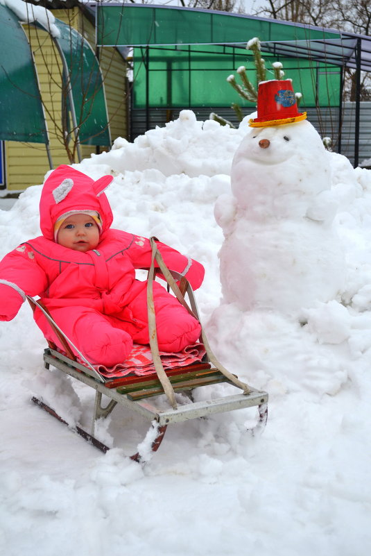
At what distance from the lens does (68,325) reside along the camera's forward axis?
3.07m

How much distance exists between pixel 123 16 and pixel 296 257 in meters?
9.19

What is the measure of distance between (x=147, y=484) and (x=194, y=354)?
0.87 meters

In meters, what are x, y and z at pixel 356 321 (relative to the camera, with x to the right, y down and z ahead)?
(1.01, 0.25, 3.37)

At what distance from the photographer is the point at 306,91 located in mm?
13141

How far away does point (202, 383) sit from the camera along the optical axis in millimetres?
2766

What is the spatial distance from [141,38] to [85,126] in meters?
2.16

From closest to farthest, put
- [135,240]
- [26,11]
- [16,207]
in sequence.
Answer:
[135,240], [16,207], [26,11]

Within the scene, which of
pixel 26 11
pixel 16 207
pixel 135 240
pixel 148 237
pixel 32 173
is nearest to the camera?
pixel 135 240

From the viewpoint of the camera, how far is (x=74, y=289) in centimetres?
330

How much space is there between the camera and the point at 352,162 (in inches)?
508

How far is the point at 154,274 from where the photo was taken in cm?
356

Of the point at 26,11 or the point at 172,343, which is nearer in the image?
the point at 172,343

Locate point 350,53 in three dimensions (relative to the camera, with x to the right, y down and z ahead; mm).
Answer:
(3416, -4650, 11773)

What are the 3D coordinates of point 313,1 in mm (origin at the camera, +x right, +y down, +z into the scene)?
(4265, -9249, 19016)

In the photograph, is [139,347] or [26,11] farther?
[26,11]

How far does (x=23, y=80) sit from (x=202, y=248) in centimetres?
577

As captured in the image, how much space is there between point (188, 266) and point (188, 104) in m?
10.6

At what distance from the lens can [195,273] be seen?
3604 millimetres

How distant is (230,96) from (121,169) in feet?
24.8

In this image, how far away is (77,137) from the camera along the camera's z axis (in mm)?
8258

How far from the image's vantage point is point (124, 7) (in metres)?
10.9
